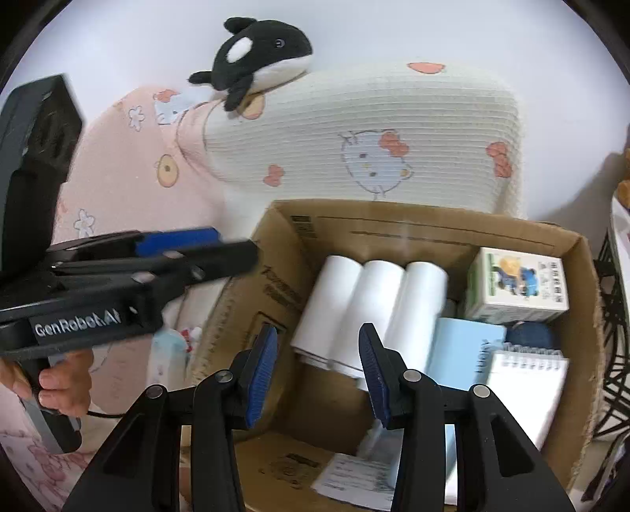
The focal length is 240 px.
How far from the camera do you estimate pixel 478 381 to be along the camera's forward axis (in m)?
0.11

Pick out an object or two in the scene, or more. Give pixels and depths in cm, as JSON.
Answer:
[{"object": "brown cardboard box", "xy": [394, 225], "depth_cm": 13.7}]

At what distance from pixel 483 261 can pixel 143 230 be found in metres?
0.49

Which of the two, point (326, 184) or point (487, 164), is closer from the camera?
point (487, 164)

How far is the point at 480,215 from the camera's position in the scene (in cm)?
10.7

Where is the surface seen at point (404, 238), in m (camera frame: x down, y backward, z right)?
(-0.017, -0.141, 0.054)

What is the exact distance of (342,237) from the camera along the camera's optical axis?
162mm

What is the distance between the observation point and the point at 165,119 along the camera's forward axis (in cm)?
31.0

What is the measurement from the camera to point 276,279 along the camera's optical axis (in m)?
0.17

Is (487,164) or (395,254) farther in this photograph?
(487,164)

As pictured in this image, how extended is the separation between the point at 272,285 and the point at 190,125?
0.32 meters

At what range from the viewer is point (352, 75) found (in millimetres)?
201

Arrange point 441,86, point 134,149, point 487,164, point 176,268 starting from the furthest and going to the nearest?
point 134,149 > point 487,164 > point 441,86 > point 176,268

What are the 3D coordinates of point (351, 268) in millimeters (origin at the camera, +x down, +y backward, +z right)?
(2, -173, 25)

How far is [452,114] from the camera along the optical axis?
0.20 meters

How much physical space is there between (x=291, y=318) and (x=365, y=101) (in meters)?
0.24

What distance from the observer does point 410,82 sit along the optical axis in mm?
185

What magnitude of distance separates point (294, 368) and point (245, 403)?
0.14 meters
